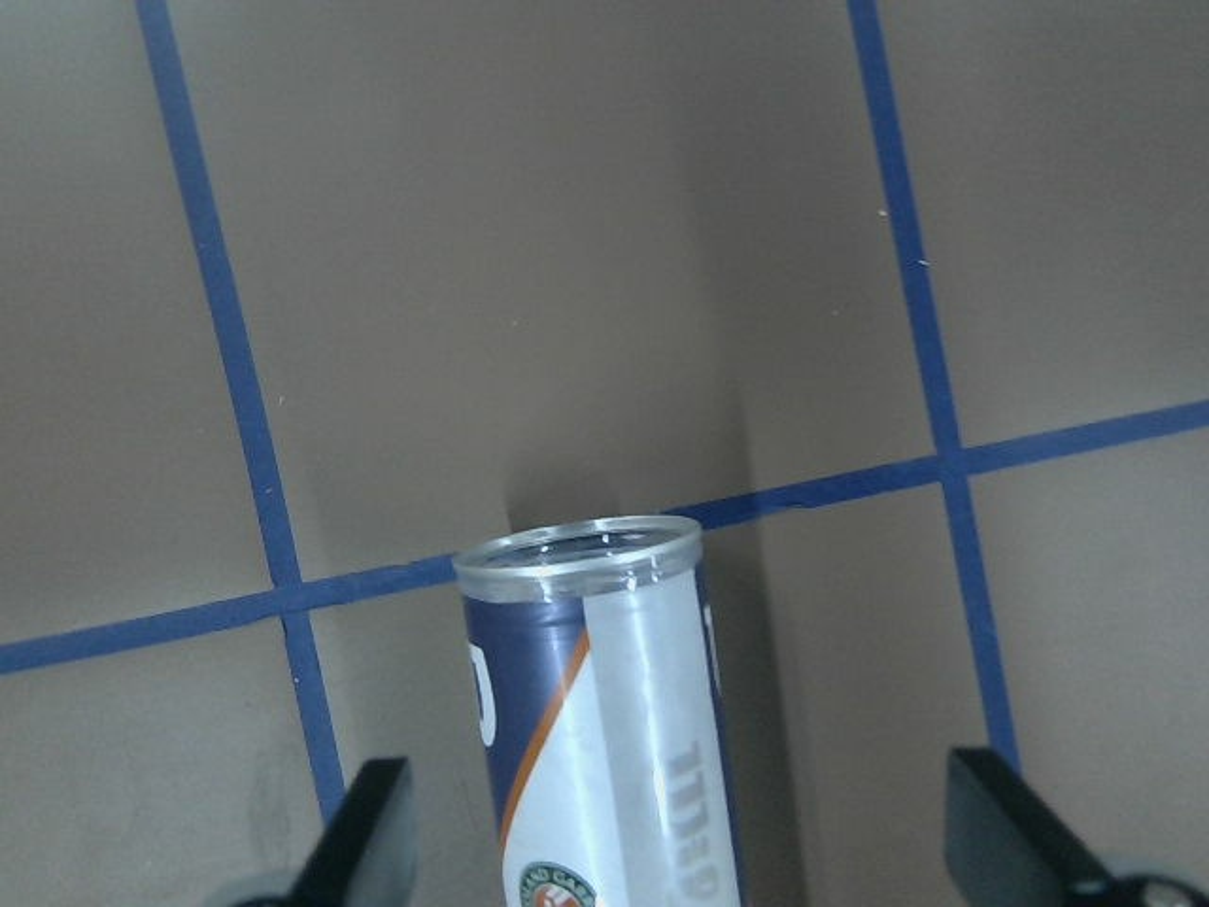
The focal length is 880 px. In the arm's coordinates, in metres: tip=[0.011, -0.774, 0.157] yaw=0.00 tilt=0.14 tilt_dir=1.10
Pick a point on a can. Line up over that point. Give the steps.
Can: pixel (594, 660)
Spot straight below the gripper: (636, 675)
Error right in the image ≈ -0.011 m
Error up in the image ≈ 0.005 m
Image right, in the arm's axes = (cos(yaw), sin(yaw)) = (cos(0.00), sin(0.00)) = (1.000, 0.000)
Image up, in the arm's axes = (-sin(yaw), cos(yaw)) = (0.000, 1.000)
Move = error right × image right + error up × image up = -0.011 × (1.000, 0.000) + 0.005 × (0.000, 1.000) = (-0.011, 0.005) m
Target = tip + move = (0.011, -0.774) + (-0.011, 0.005) = (0.000, -0.769) m
Length of the move = √((-0.011)² + 0.005²) = 0.012 m
Lined up before the move (within 0.02 m)? 0.012 < 0.02, so yes
